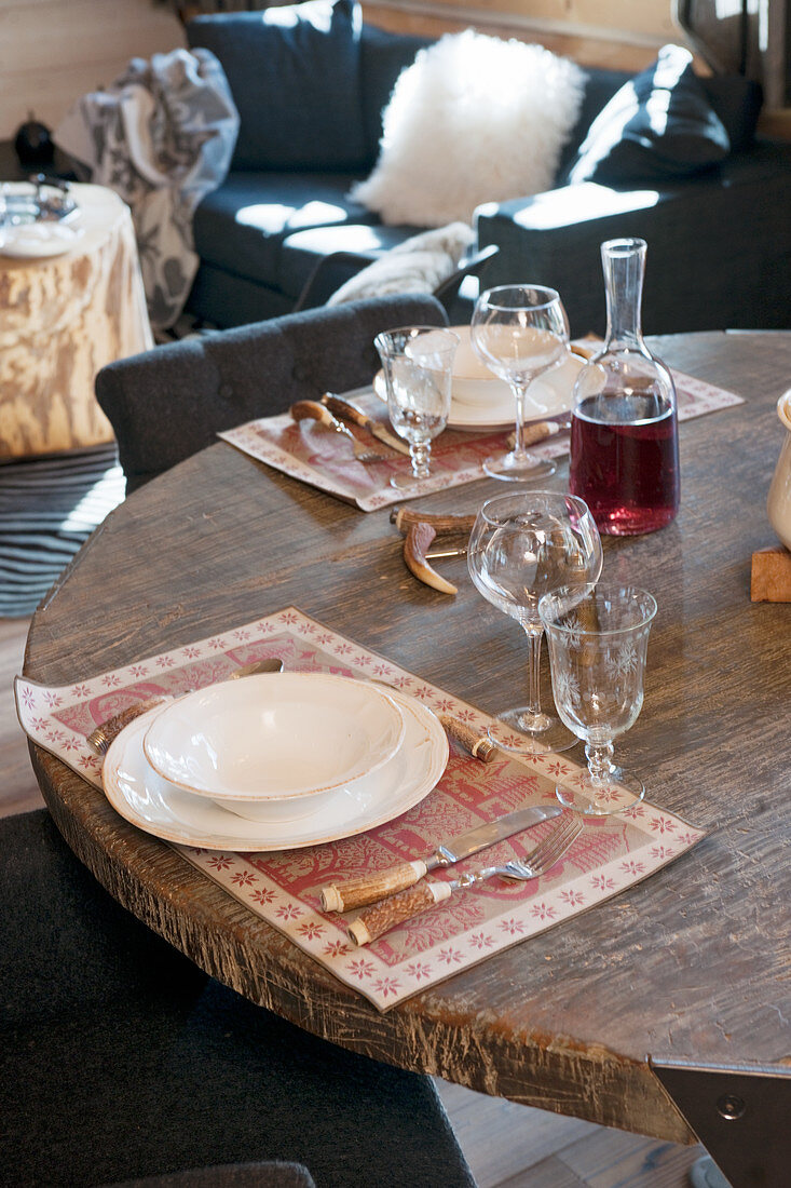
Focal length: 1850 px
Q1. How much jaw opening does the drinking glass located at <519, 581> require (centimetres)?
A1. ~9.7 cm

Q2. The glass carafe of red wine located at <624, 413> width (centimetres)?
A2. ~9.8 cm

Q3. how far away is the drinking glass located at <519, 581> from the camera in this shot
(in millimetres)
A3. ~1507 mm

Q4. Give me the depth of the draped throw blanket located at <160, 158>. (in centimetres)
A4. ~488.8 cm

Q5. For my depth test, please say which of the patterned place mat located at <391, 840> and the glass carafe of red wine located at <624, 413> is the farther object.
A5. The glass carafe of red wine

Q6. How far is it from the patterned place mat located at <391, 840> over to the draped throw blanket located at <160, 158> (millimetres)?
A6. ~3792 mm

